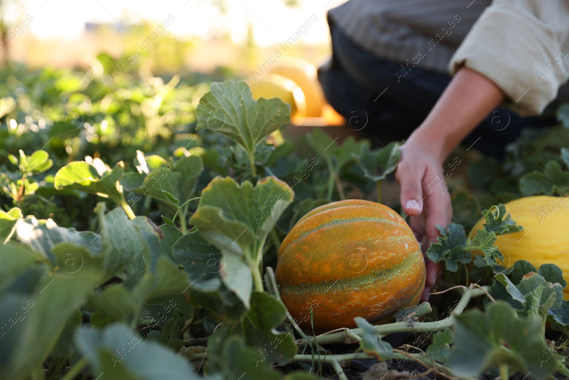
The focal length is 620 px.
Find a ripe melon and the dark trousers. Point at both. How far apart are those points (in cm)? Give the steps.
Ripe melon: at (349, 265), depth ≈ 63.4 cm
Dark trousers: at (402, 99), depth ≈ 124.8 cm
Difference in the image plane ≈ 31.1 cm
Depth difference = 124.8 - 63.4 = 61.4 cm
Total distance = √(difference in the image plane² + depth difference²) = √(31.1² + 61.4²) = 68.8 cm
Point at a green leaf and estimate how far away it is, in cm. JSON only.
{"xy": [240, 212], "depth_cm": 55.7}
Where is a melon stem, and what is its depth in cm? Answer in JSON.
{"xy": [406, 323], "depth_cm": 59.9}
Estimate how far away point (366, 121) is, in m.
1.397
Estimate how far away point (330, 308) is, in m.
0.635
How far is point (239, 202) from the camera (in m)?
0.554
